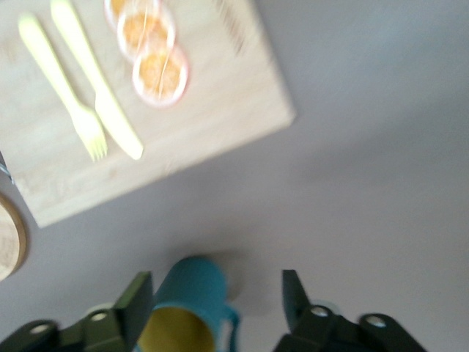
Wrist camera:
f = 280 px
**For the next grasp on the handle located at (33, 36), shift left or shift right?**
left

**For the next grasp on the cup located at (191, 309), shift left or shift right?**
left

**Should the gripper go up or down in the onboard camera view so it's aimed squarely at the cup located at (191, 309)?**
down

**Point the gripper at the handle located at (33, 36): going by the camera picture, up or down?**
up

